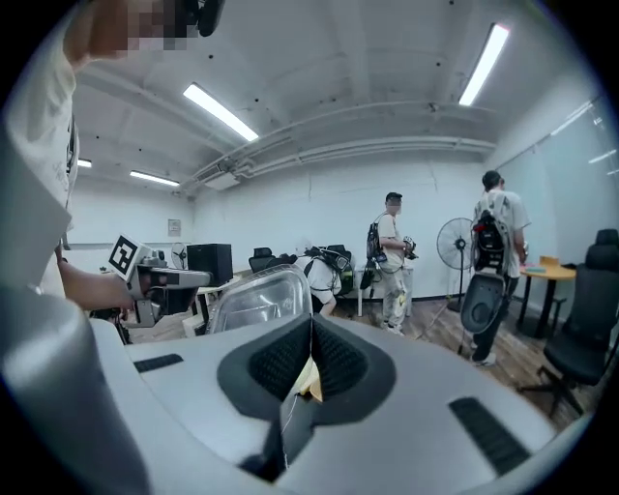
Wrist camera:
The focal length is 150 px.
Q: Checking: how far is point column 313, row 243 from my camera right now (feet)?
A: Around 9.4 ft
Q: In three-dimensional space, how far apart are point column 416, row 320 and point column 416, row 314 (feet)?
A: Around 0.6 ft
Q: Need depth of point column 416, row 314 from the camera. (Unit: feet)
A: Around 5.9 ft
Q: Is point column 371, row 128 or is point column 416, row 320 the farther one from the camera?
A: Point column 371, row 128
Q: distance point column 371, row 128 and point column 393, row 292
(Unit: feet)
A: Around 9.7 ft
